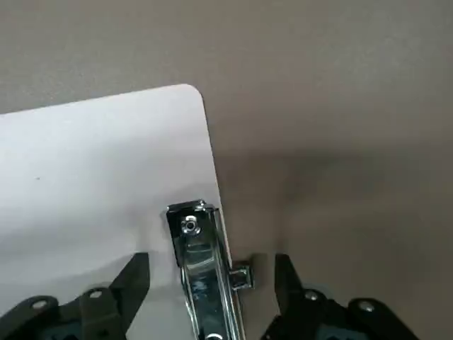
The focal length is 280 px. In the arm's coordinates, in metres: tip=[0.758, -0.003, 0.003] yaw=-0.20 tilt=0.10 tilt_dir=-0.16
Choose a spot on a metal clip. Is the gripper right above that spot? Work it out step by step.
Metal clip: pixel (205, 268)
Where the gripper would land: (213, 263)
Offset right in the image: about -0.004 m
Offset up in the image: about 0.001 m
Image right, in the arm's axes = (cos(yaw), sin(yaw)) = (cos(-0.20), sin(-0.20)) = (0.980, -0.199)
Image up, in the arm's axes = (-sin(yaw), cos(yaw)) = (0.199, 0.980)
Move = offset right * image right + offset up * image up = -0.004 * (0.980, -0.199) + 0.001 * (0.199, 0.980) = (-0.004, 0.002) m
Target = tip + move = (0.758, -0.003) + (-0.004, 0.002) = (0.754, -0.001) m
Length of the move = sqrt((-0.004)^2 + 0.002^2) = 0.004 m
Lined up (within 0.02 m)? 0.004 < 0.02, so yes
